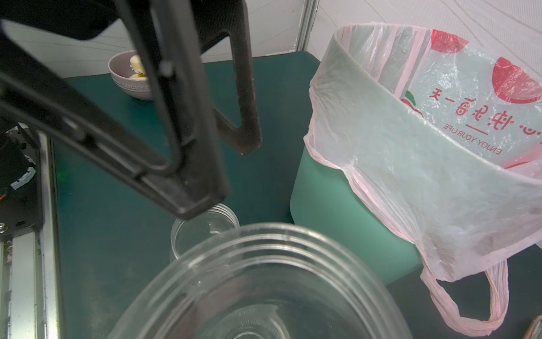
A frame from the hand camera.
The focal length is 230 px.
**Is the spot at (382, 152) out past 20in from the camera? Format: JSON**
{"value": false}

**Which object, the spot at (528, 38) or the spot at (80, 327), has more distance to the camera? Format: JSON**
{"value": "spot at (528, 38)"}

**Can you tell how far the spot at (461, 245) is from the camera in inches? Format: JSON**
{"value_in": 6.6}

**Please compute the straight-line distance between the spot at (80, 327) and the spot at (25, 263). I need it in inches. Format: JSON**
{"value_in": 4.4}

